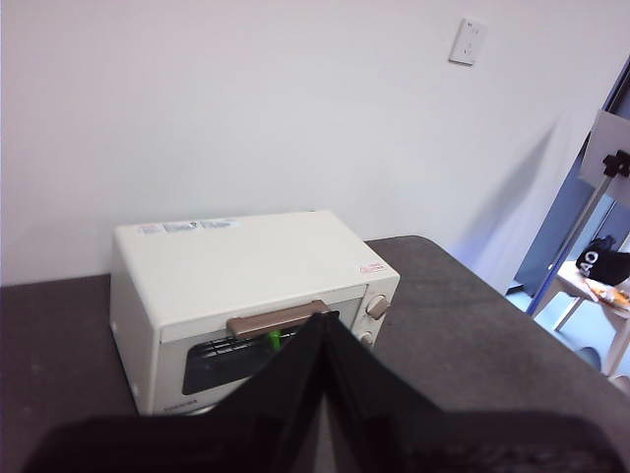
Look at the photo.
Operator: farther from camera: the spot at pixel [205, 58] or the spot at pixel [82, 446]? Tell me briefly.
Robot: the spot at pixel [205, 58]
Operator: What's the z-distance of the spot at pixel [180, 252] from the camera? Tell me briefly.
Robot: 590 millimetres from the camera.
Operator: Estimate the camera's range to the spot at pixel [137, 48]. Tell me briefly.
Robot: Looks like 661 millimetres.
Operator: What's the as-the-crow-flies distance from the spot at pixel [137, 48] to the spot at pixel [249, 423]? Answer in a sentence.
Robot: I'd say 724 millimetres.
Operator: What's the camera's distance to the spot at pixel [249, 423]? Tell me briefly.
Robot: Roughly 56 millimetres from the viewpoint.
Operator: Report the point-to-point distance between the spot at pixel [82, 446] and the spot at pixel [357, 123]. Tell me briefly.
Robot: Around 949 millimetres.
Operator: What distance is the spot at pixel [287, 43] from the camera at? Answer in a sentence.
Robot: The spot at pixel [287, 43] sits about 778 millimetres away.
